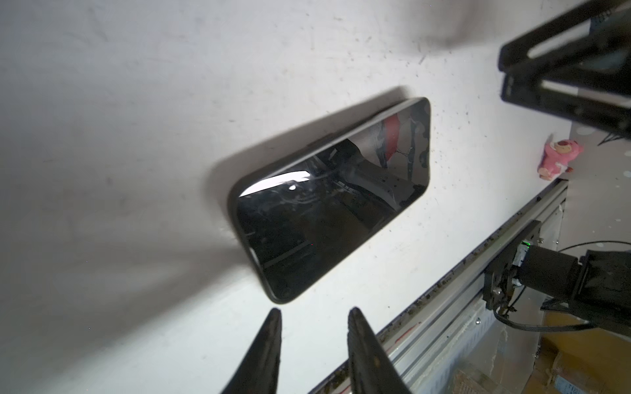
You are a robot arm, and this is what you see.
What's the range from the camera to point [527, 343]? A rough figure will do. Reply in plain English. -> In camera coordinates, point [527, 343] has a depth of 0.56 m.
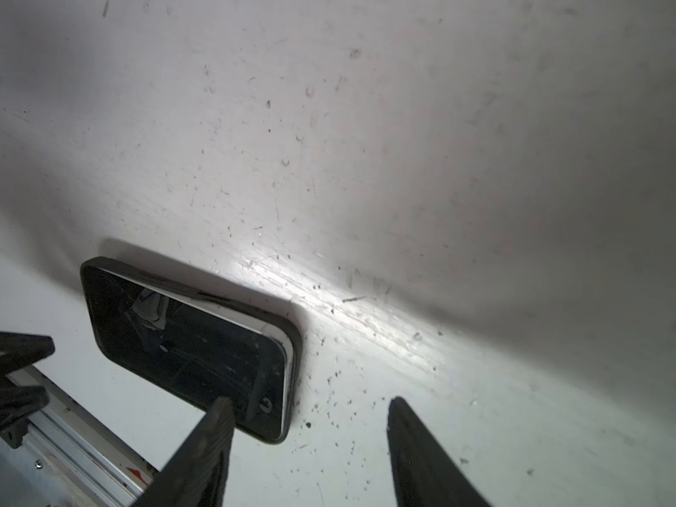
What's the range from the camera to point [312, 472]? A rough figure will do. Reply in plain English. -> In camera coordinates, point [312, 472] has a depth of 0.17 m.
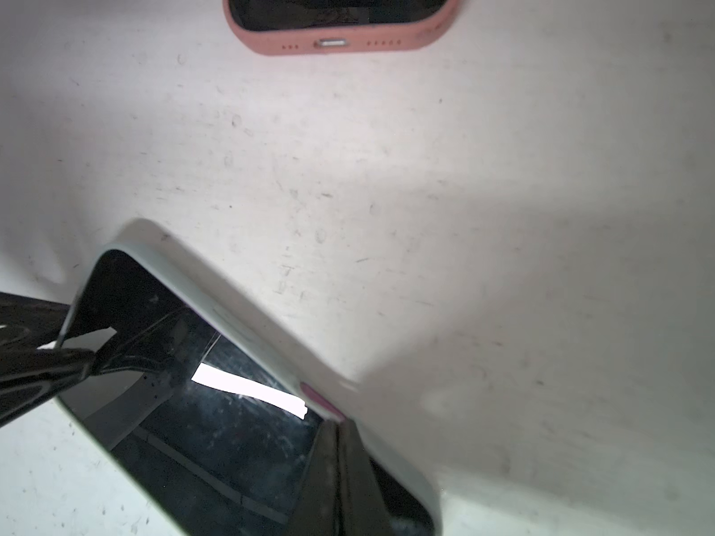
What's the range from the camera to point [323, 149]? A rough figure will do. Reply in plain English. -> In camera coordinates, point [323, 149] has a depth of 0.10 m.
